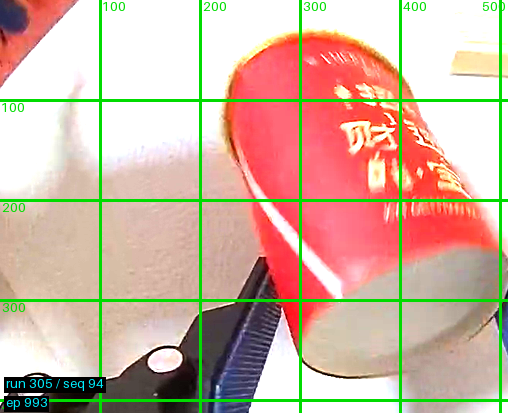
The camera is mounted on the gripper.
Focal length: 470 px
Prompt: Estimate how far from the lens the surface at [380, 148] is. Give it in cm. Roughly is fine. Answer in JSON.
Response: {"estimate_cm": 10}

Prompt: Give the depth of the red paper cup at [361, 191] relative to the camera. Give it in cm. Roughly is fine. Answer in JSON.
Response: {"estimate_cm": 9}

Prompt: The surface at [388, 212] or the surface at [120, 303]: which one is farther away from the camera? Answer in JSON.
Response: {"estimate": "surface at [120, 303]"}

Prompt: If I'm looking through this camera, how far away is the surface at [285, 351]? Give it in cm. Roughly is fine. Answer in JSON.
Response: {"estimate_cm": 17}

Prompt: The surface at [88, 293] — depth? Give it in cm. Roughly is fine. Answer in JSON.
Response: {"estimate_cm": 20}

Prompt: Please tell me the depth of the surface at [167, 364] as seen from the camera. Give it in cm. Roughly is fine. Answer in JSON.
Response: {"estimate_cm": 9}

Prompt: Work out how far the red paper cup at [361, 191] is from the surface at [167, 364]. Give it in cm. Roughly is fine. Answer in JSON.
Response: {"estimate_cm": 5}

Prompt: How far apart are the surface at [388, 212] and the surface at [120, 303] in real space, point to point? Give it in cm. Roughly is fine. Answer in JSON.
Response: {"estimate_cm": 14}

